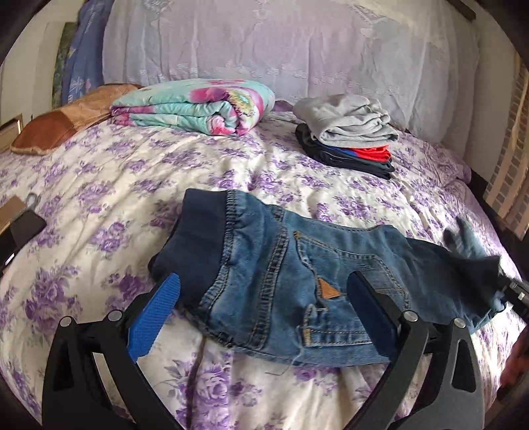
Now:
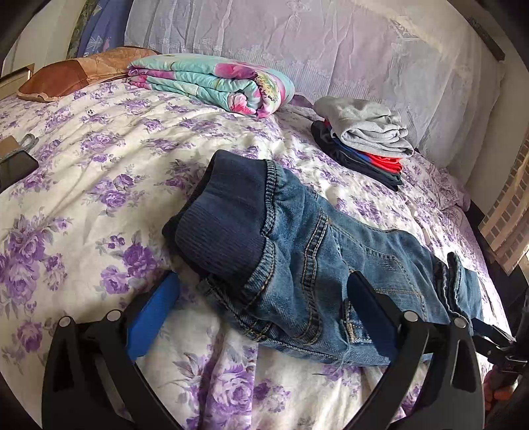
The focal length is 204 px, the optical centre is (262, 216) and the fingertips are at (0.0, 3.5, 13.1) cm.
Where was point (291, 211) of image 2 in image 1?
[249, 237]
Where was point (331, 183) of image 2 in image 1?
[314, 188]
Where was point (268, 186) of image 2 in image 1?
[228, 216]
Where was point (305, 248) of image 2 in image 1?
[268, 266]
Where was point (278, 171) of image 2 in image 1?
[237, 201]
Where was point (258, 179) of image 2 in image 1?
[219, 212]
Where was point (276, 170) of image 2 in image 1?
[235, 200]
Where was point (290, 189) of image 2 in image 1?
[248, 216]
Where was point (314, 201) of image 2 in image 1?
[275, 221]
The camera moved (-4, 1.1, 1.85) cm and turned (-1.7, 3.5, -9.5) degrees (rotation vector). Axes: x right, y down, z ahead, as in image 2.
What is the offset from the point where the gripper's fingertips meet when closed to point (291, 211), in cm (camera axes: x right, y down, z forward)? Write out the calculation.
In image 1: (249, 237)
Lens distortion: small
Corrected for the turn = (249, 237) rotated by (1.7, -3.5, 9.5) degrees = (234, 228)
Disparity in x = 234 - 291 = -57 px
Pixels from centre = 234 - 262 = -28 px
Depth = (focal length * move right - pixels from centre * move ahead) / disparity = (204 * (-4) - (-28) * 1.85) / (-57) = (-816 - (-51.8)) / (-57) = -764.2 / (-57) = 13.4 cm
Right of the camera = (x - centre x) * depth / focal length = (291 - 262) * 13.4 / 204 = 1.9 cm
Down from the camera = (y - centre y) * depth / focal length = (211 - 216) * 13.4 / 204 = -0.3 cm
Offset = (right, down, depth) - fingertips = (1.9, -0.3, 13.4) - (0.0, 3.5, 13.1) = (1.9, -3.8, 0.3) cm
Would closing now pinch that exact spot? no
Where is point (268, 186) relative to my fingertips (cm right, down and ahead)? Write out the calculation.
In image 1: (228, 216)
Lens distortion: small
Corrected for the turn = (228, 216) rotated by (1.7, -3.5, 9.5) degrees = (216, 203)
Disparity in x = 216 - 268 = -52 px
Pixels from centre = 216 - 262 = -46 px
Depth = (focal length * move right - pixels from centre * move ahead) / disparity = (204 * (-4) - (-46) * 1.85) / (-52) = (-816 - (-85.1)) / (-52) = -730.9 / (-52) = 14.1 cm
Right of the camera = (x - centre x) * depth / focal length = (268 - 262) * 14.1 / 204 = 0.4 cm
Down from the camera = (y - centre y) * depth / focal length = (186 - 216) * 14.1 / 204 = -2.1 cm
Offset = (right, down, depth) - fingertips = (0.4, -2.1, 14.1) - (0.0, 3.5, 13.1) = (0.4, -5.6, 1.0) cm
Would closing now pinch that exact spot? no
